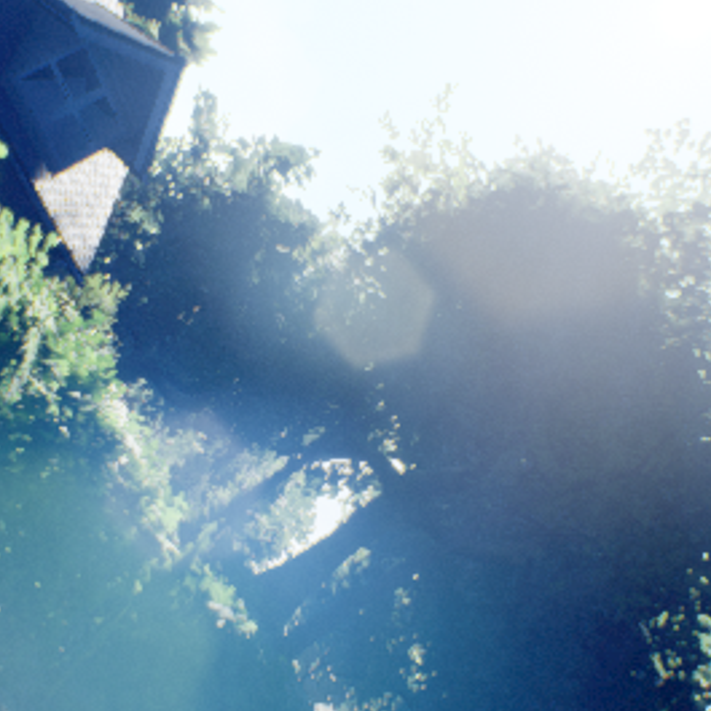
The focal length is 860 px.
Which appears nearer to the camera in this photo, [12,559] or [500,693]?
[12,559]

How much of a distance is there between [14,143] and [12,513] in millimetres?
10340

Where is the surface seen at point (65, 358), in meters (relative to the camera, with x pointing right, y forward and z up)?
(-2.36, 6.80, -0.03)

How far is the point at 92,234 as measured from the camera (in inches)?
695

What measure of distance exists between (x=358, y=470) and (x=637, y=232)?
21438mm

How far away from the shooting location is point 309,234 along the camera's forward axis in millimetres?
63009

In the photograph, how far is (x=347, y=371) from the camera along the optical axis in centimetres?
4794

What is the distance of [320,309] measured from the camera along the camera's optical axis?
45.4 metres

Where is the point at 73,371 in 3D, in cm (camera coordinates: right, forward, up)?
(-227, 674, -14)

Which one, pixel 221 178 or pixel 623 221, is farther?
pixel 221 178

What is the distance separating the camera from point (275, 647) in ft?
90.0

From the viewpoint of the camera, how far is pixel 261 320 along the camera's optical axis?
59.8m

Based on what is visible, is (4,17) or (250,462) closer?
(4,17)

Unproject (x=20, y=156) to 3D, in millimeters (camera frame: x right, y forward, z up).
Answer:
(-6042, 15146, 3542)

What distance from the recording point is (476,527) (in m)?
30.5

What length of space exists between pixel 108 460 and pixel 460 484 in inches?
1377

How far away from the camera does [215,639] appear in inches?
371

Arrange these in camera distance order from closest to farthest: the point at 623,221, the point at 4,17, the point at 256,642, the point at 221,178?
the point at 256,642, the point at 4,17, the point at 623,221, the point at 221,178

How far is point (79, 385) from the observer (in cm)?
668

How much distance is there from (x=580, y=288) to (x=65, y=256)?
25.2m

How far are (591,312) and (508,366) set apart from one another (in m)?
4.60

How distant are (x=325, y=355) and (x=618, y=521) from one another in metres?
15.8

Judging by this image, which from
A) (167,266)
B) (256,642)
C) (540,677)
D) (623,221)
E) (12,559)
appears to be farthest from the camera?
(167,266)
